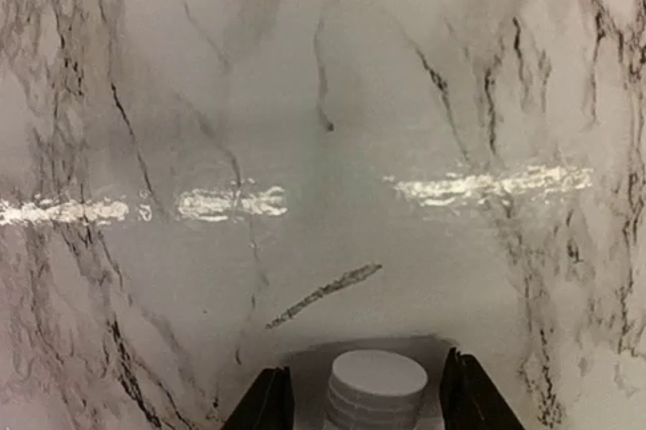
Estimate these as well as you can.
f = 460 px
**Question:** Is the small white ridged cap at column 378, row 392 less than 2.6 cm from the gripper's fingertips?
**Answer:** Yes

